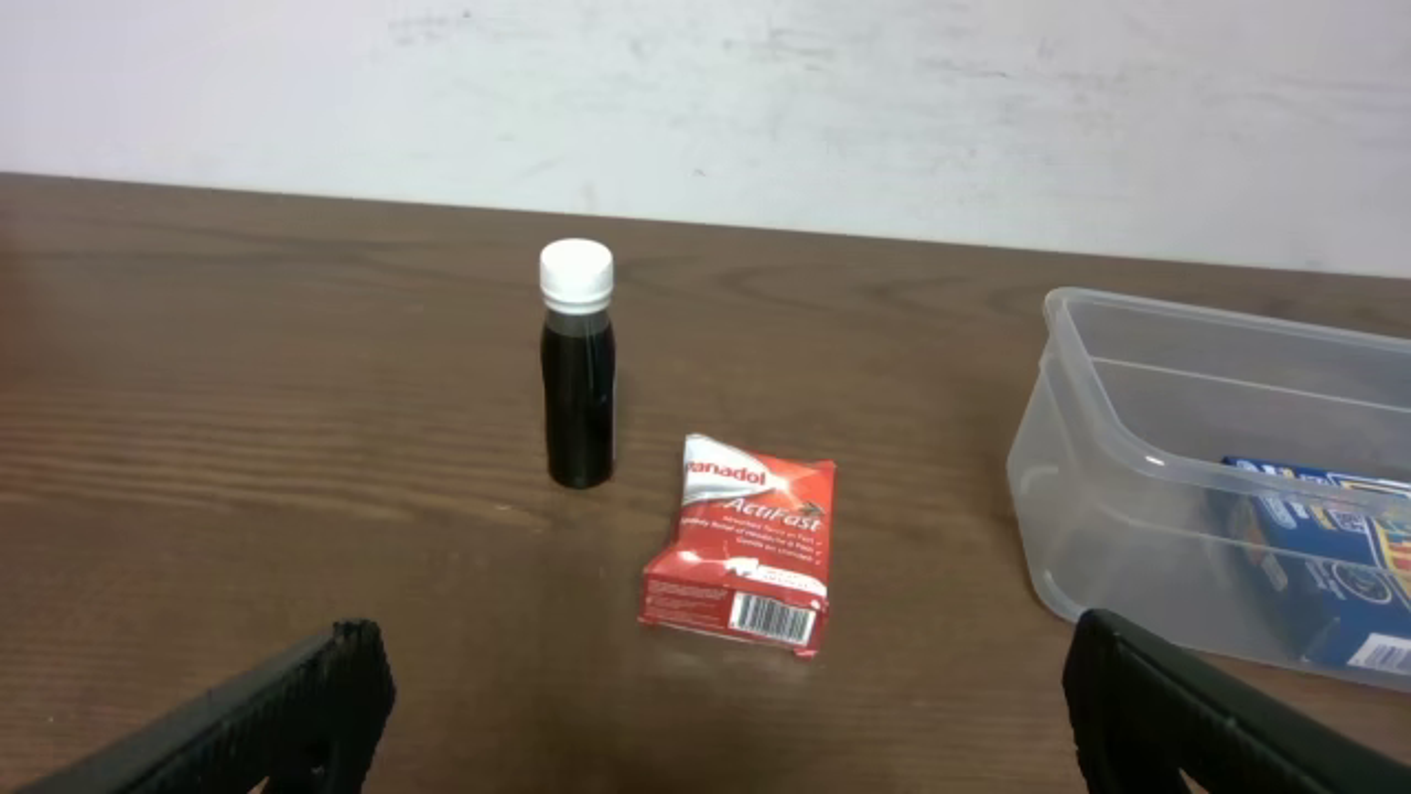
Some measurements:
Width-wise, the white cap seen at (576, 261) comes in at 28 mm.
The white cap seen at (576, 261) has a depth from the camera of 289 mm.
